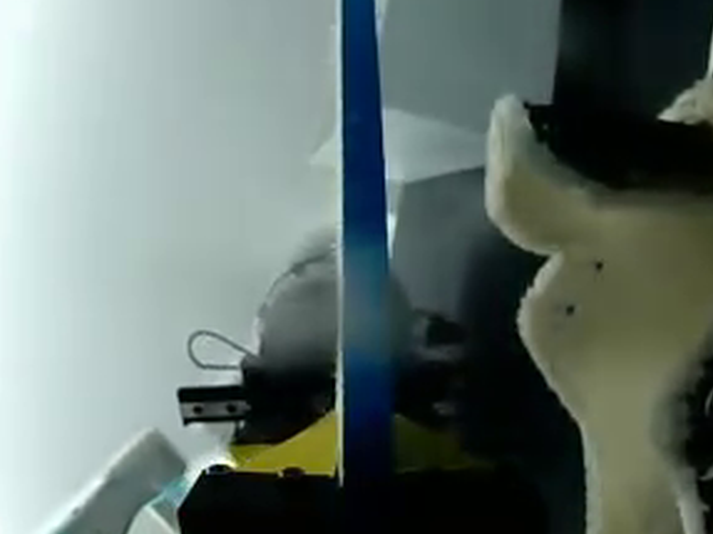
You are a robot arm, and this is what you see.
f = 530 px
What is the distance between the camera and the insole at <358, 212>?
9.6 centimetres or so.
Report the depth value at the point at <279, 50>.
149.6 centimetres, roughly.
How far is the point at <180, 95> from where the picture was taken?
Somewhere near 146.6 centimetres.
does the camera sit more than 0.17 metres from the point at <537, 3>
Yes
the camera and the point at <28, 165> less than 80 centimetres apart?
No
